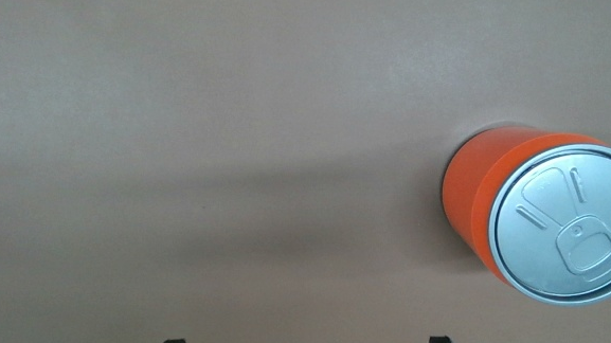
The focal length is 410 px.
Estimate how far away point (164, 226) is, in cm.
64.4
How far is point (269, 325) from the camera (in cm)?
66.8
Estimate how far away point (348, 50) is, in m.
0.57
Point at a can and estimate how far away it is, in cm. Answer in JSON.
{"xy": [558, 211], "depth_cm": 39.7}
